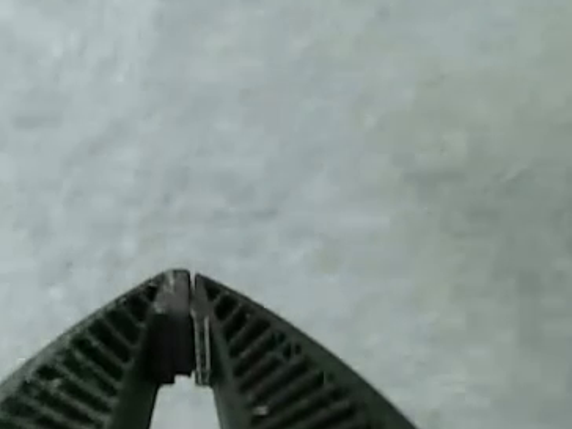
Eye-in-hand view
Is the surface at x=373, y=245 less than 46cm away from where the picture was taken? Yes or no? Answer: yes
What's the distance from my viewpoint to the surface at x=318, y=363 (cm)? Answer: The depth is 10.2cm.
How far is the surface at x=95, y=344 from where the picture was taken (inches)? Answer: Around 4.1in.
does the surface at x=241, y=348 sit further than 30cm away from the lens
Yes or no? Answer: no
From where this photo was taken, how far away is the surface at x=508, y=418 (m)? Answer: Estimated at 0.268m.
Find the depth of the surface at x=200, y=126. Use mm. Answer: Close to 281mm.
